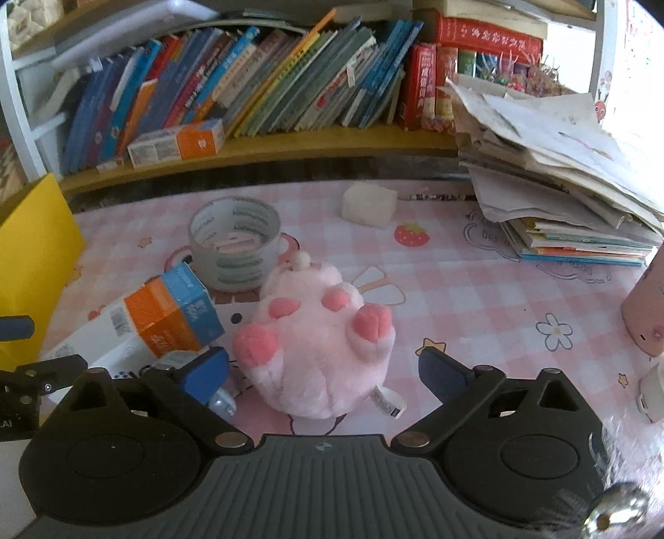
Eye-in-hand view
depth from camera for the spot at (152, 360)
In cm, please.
19.1 cm

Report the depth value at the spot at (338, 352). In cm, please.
15.1 cm

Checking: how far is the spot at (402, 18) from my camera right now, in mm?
364 mm

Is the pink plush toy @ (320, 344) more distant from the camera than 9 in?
Nope

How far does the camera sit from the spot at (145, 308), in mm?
189 mm

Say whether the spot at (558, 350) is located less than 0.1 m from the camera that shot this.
Nope

